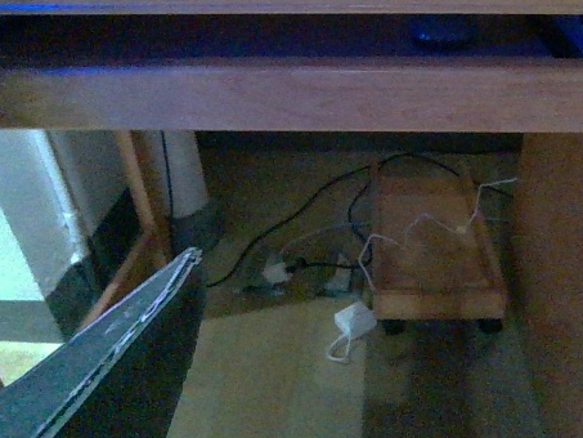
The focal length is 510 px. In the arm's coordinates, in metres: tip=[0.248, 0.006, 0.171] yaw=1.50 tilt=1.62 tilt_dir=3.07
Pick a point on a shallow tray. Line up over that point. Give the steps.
Shallow tray: at (291, 94)
Spot straight below the gripper: (408, 269)
Offset right in the image ≈ -0.063 m
Offset up in the image ≈ 0.246 m
Image right, in the arm's axes = (cos(yaw), sin(yaw)) = (cos(1.50), sin(1.50)) = (0.071, 0.997)
Image up, in the arm's axes = (-sin(yaw), cos(yaw)) = (-0.997, 0.071)
Move = offset right × image right + offset up × image up = -0.063 × (0.071, 0.997) + 0.246 × (-0.997, 0.071) = (-0.250, -0.045) m
New position = tip + move = (0.248, 0.006) + (-0.250, -0.045) = (-0.002, -0.039) m
Distance to move = √((-0.250)² + (-0.045)²) = 0.254 m
Lined up before moving (within 0.02 m)? 0.254 ≥ 0.02, so no
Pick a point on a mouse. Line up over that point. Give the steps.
Mouse: at (444, 32)
Spot straight below the gripper: (408, 269)
Offset right in the image ≈ 0.042 m
Offset up in the image ≈ 0.271 m
Image right, in the arm's axes = (cos(yaw), sin(yaw)) = (cos(1.50), sin(1.50)) = (0.071, 0.997)
Image up, in the arm's axes = (-sin(yaw), cos(yaw)) = (-0.997, 0.071)
Move = offset right × image right + offset up × image up = 0.042 × (0.071, 0.997) + 0.271 × (-0.997, 0.071) = (-0.267, 0.061) m
New position = tip + move = (0.248, 0.006) + (-0.267, 0.061) = (-0.019, 0.067) m
Distance to move = √((-0.267)² + 0.061²) = 0.274 m
Lined up before moving (within 0.02 m)? 0.274 ≥ 0.02, so no
